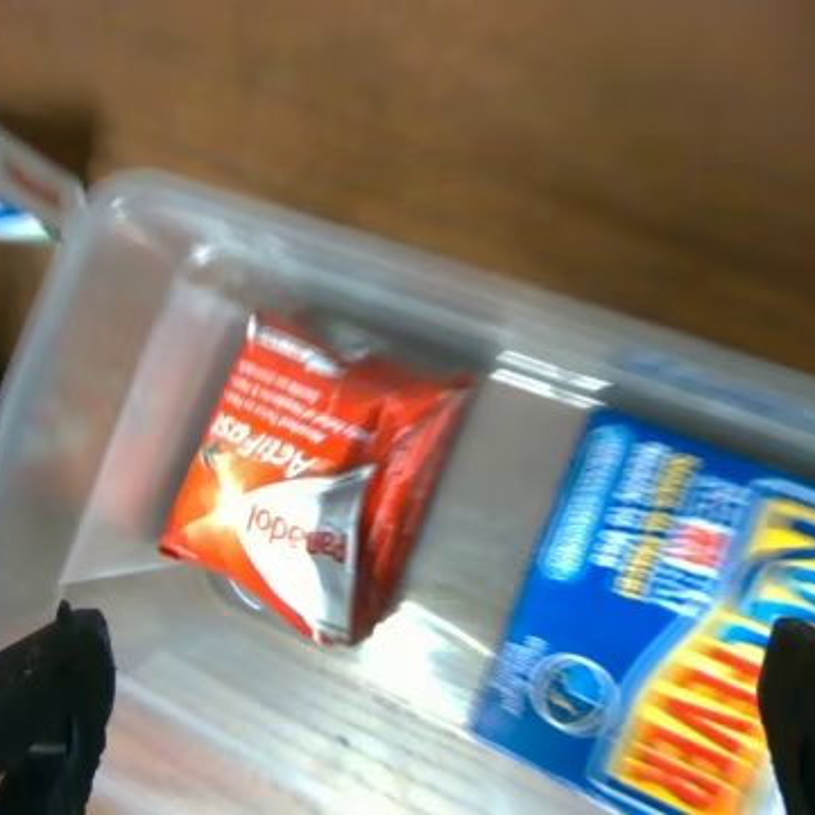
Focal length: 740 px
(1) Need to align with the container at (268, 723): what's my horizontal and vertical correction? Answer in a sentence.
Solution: 2.3 inches left and 5.4 inches down should do it.
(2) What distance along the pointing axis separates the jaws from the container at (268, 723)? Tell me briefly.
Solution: Roughly 4.5 inches.
